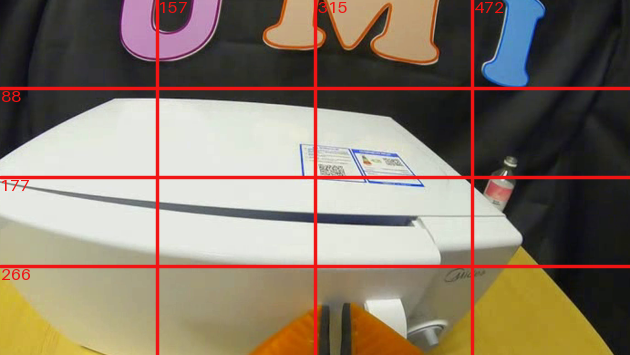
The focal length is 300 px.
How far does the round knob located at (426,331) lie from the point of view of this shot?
174 millimetres.
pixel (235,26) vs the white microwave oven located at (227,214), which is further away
Pixel (235,26).
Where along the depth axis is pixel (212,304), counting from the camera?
126 millimetres.
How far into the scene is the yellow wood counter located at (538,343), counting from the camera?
259 millimetres.
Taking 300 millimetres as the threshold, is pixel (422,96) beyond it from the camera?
Yes.
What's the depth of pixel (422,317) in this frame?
168 millimetres.
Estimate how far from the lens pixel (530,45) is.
479 millimetres.
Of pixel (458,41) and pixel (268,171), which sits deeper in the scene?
Pixel (458,41).
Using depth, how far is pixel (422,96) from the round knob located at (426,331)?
521 millimetres.
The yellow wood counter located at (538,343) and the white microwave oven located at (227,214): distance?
457 millimetres.
